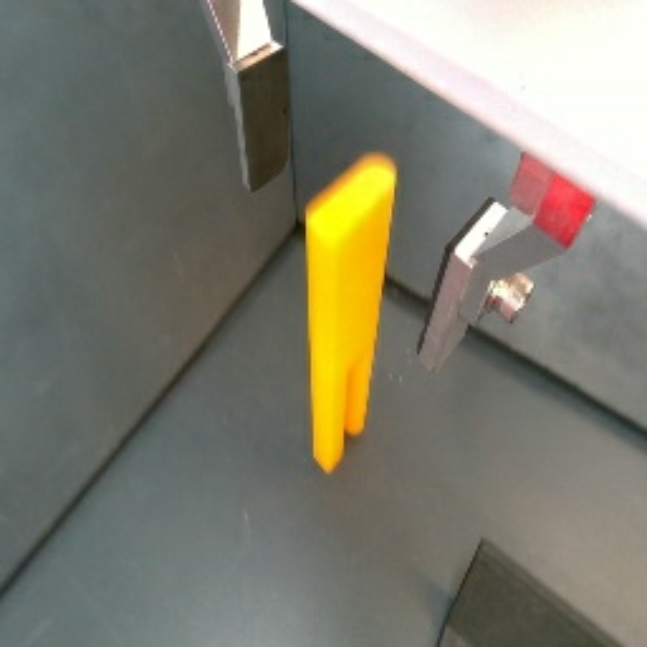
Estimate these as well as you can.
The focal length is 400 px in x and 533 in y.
[request] Checking: how far is the spot at x=552, y=375 from the spot at x=562, y=269? Measure in inches. Roughly is fine. Write numbers in words.
[reply] two inches
[request] Which one is closer up, the spot at x=441, y=448 or the spot at x=486, y=622?
[reply] the spot at x=486, y=622
[request] Hey, which is nearer the camera, the spot at x=552, y=375 or the spot at x=334, y=451?
[reply] the spot at x=334, y=451
[request] hey which is further back, the spot at x=562, y=269 or the spot at x=309, y=577
[reply] the spot at x=562, y=269
[request] how far the spot at x=486, y=622 from the spot at x=441, y=448
Measure in inches. Roughly is fine. Write numbers in words.
[reply] three inches
[request] how far away is the spot at x=509, y=180 from the camera in this shot
Measure in inches. Roughly is fine. Write numbers in words.
[reply] eleven inches
[request] Calculate the distance from the spot at x=309, y=577 to the spot at x=334, y=451. Measure in inches. Roughly is fine. Write numbers in words.
[reply] two inches
